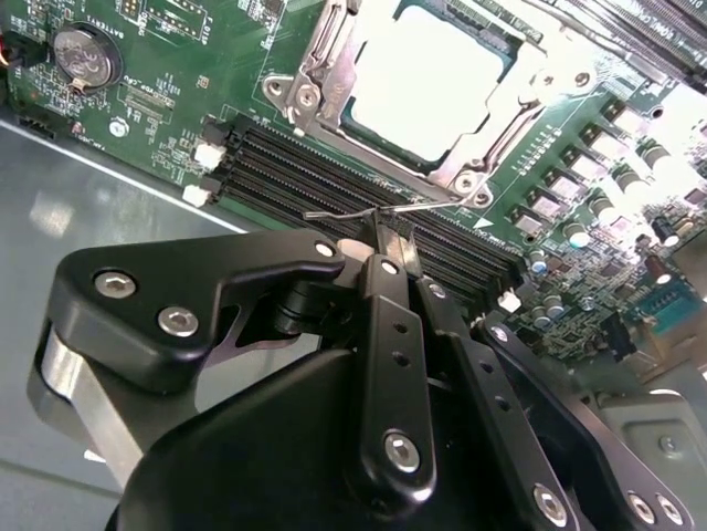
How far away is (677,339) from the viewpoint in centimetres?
20.1

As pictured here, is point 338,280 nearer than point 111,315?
No

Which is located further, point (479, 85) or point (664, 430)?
point (664, 430)

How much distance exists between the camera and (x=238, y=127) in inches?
6.45

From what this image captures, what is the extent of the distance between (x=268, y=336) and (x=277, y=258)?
22mm

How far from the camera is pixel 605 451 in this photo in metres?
0.090

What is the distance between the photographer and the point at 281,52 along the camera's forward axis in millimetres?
155

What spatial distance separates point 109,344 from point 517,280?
0.553 ft

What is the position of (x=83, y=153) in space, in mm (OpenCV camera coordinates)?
(-115, -46, 185)

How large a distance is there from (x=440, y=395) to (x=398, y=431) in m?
0.026

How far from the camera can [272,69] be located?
16.0 centimetres

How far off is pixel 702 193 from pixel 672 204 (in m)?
0.010

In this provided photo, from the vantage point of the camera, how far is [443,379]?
0.098 metres

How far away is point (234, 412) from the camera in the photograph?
6.7cm

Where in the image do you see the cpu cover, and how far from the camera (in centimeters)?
[320, 100], 15.9 centimeters

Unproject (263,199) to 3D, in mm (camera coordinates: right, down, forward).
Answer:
(-39, -27, 192)

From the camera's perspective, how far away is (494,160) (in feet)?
0.553

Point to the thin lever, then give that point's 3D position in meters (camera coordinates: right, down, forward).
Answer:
(343, 214), at (-0.004, -0.021, 0.194)

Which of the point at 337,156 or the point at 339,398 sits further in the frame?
the point at 337,156
